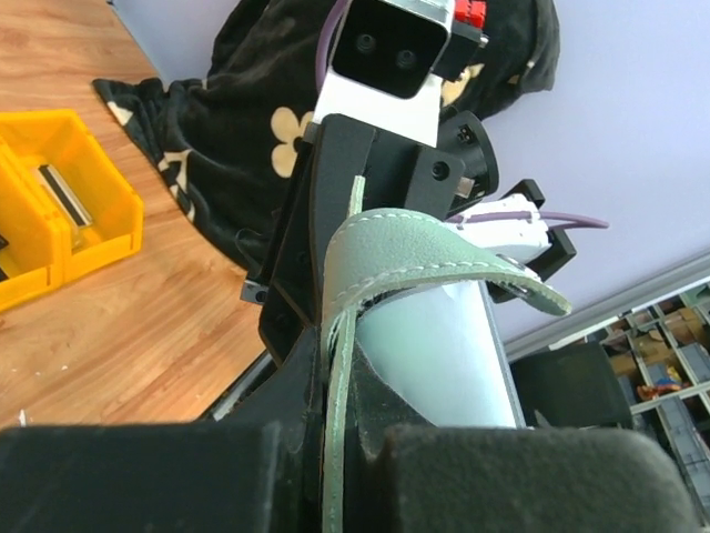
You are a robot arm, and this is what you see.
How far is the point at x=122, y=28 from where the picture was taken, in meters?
0.851m.
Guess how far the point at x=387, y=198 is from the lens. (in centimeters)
20.5cm.
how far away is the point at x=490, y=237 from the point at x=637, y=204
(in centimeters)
48.5cm.
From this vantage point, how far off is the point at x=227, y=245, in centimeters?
75.9cm.
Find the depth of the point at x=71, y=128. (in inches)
21.7in.
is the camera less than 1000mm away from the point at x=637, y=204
Yes.
